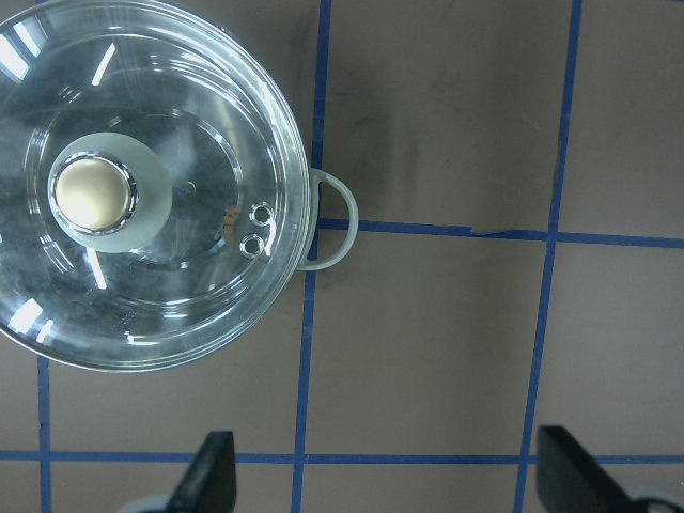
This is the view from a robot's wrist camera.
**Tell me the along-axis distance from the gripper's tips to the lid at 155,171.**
Around 13.4 cm

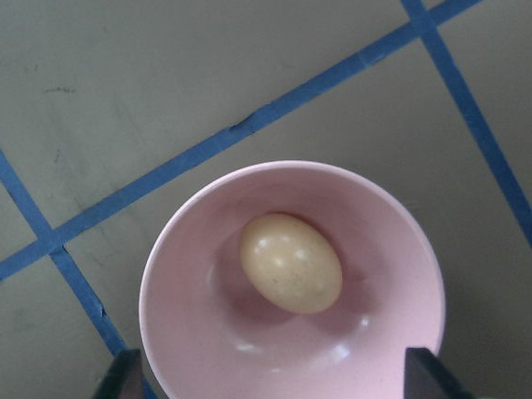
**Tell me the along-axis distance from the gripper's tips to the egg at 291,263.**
Around 5.5 cm

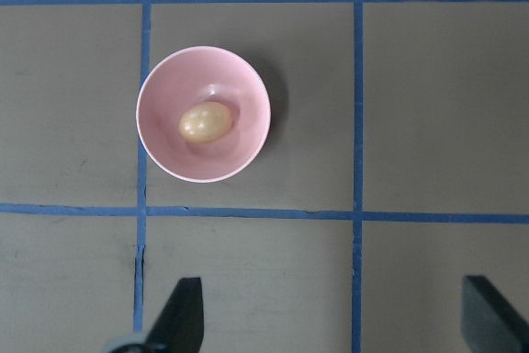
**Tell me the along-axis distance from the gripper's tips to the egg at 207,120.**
Around 29.9 cm

